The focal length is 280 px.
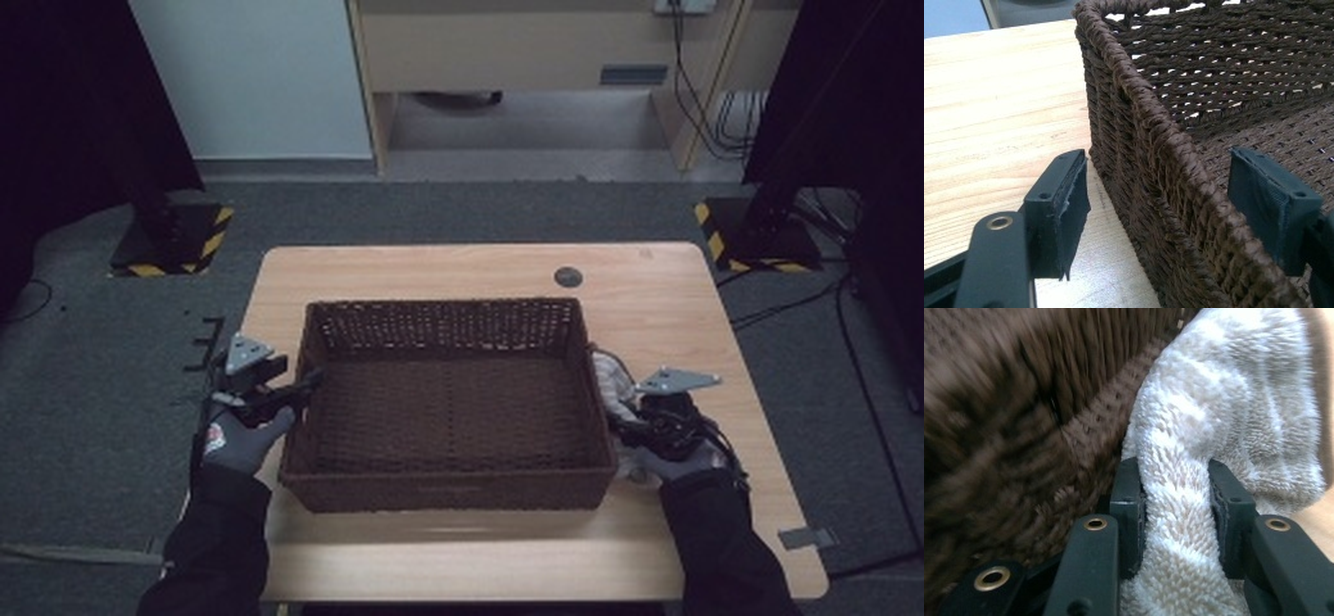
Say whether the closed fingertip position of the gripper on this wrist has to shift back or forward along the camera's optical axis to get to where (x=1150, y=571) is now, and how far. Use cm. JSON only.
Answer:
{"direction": "back", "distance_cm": 3.3}

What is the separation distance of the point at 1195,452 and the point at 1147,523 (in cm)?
2.8

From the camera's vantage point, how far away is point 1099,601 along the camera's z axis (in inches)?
1.94

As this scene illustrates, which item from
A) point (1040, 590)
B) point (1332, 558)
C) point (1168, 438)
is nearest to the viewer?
point (1040, 590)

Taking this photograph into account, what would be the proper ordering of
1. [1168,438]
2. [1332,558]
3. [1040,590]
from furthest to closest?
[1332,558], [1168,438], [1040,590]

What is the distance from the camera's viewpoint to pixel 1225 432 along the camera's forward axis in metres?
0.096

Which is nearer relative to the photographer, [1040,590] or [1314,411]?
[1040,590]

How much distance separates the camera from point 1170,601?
7.5cm

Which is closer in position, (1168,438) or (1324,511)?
(1168,438)

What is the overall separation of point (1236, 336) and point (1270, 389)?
22 mm

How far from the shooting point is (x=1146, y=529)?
84 mm

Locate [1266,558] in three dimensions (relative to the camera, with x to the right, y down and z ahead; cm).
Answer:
(3.1, 2.2, 6.1)

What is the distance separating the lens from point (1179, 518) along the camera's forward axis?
0.267ft

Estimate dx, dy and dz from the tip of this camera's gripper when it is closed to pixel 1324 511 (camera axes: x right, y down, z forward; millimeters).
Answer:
(97, 20, 41)

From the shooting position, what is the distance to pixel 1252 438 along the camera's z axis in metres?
0.102

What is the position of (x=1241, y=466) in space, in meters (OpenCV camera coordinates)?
(0.044, 0.002, 0.107)

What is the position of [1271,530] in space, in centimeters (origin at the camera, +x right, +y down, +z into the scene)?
(3.5, 1.7, 6.6)

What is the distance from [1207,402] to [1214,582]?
5.6 centimetres

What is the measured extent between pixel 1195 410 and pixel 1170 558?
4.7 centimetres

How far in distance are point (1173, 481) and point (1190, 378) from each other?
0.036 meters

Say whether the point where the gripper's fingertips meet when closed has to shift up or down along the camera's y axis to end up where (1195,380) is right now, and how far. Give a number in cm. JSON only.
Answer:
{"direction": "up", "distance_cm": 3.6}

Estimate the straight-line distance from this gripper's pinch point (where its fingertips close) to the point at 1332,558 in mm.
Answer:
105

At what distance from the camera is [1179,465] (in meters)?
0.087

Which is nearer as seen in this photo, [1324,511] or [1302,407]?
[1302,407]

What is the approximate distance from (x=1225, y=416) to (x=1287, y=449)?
0.092ft

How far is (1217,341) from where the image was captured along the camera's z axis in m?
0.092

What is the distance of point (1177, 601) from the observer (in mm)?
75
